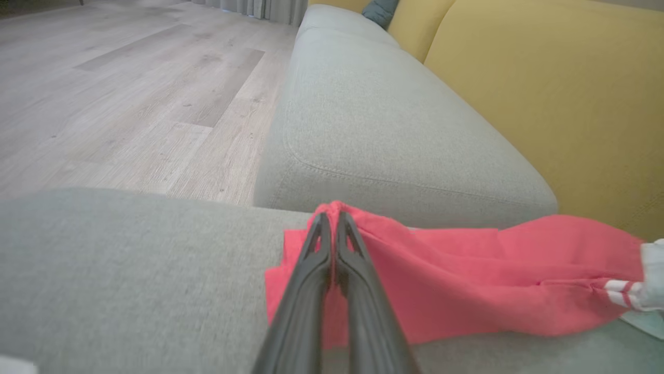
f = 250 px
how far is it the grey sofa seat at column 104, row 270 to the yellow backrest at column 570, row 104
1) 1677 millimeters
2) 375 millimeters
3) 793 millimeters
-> 3)
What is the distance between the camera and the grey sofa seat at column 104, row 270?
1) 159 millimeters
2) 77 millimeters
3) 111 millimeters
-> 1)
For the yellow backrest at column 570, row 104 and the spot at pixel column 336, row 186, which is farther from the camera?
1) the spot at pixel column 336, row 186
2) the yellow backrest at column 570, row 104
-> 2)
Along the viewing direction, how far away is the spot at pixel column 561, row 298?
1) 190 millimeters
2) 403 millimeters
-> 1)
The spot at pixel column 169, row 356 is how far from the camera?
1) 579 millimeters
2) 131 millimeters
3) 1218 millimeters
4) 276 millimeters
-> 2)
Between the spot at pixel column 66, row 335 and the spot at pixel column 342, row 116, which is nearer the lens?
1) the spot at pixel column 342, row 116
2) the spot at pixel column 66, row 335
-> 2)
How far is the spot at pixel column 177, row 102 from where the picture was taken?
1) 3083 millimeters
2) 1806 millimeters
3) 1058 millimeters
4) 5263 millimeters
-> 3)
